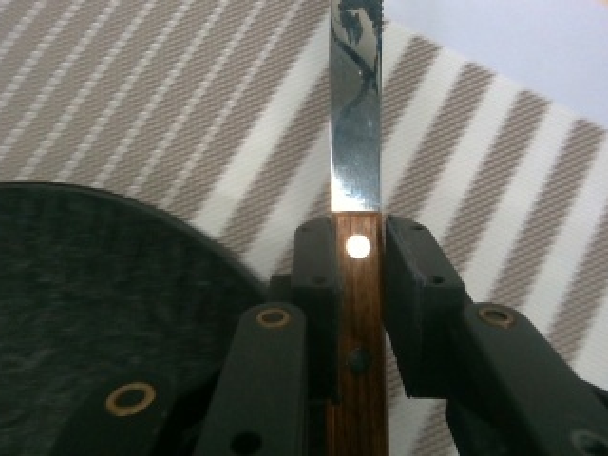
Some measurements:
[request] Give me the depth of the spot at pixel <607, 261>.
[A] 26.4 cm [B] 13.6 cm
[reply] [B]
[request] Give me the depth of the spot at pixel <591, 82>.
[A] 8.3 cm [B] 14.7 cm
[reply] [B]
[request] Give me the depth of the spot at pixel <202, 78>.
[A] 15.7 cm [B] 29.5 cm [C] 55.6 cm
[reply] [A]
[request] Give me the depth of the spot at pixel <532, 166>.
[A] 22.3 cm [B] 14.3 cm
[reply] [B]
[request] Give me the depth of the spot at pixel <152, 132>.
[A] 25.4 cm [B] 15.4 cm
[reply] [B]
[request] Give me the depth of the spot at pixel <69, 263>.
[A] 23.8 cm [B] 12.8 cm
[reply] [B]
